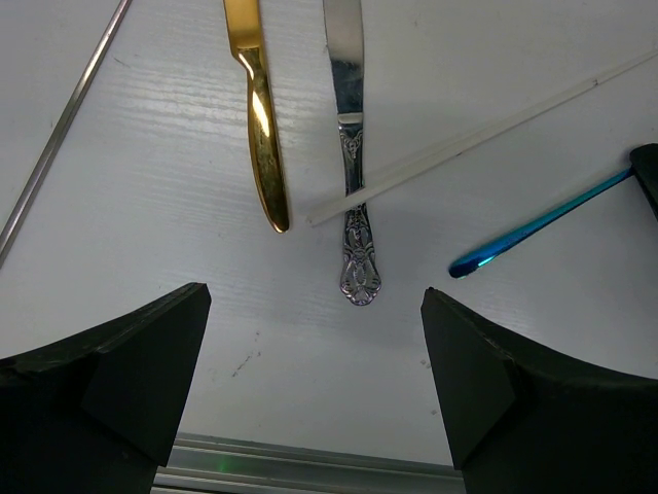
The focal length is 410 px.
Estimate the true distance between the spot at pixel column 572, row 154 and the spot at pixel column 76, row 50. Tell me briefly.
Around 294 mm, point to point.
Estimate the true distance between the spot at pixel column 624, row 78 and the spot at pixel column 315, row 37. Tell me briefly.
Around 179 mm, point to point.
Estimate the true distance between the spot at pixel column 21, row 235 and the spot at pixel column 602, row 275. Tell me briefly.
Around 377 mm, point to point.
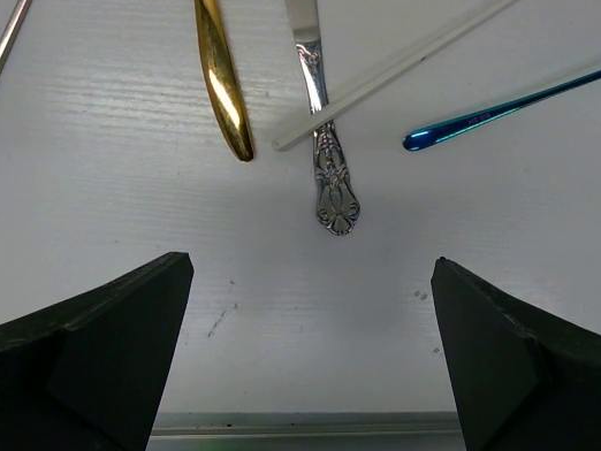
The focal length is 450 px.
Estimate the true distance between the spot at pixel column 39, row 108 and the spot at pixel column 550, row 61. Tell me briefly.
Around 294 mm, point to point.
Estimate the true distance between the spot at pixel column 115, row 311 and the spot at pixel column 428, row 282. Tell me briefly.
Around 220 mm, point to point.
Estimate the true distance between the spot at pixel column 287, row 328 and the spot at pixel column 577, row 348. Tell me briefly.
Around 226 mm, point to point.
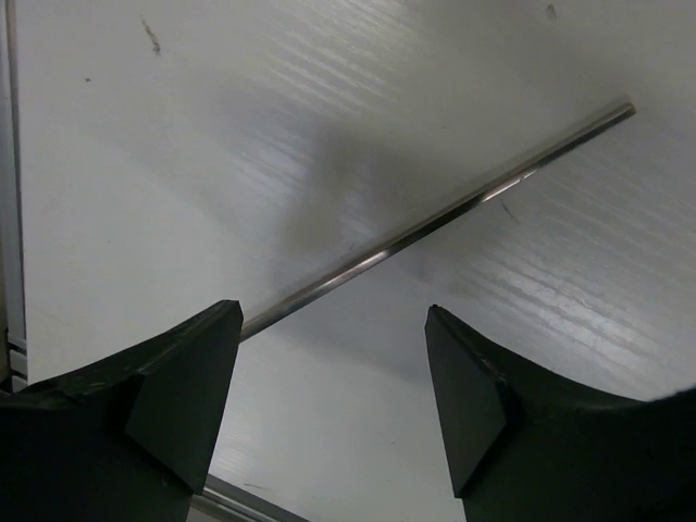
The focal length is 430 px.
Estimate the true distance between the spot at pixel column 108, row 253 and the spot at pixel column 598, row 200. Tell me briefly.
Around 197 mm, point to point.
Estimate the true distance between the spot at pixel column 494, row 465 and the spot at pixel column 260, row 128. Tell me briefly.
Around 121 mm, point to point.
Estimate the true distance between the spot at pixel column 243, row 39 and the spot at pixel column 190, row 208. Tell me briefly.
Around 67 mm, point to point.
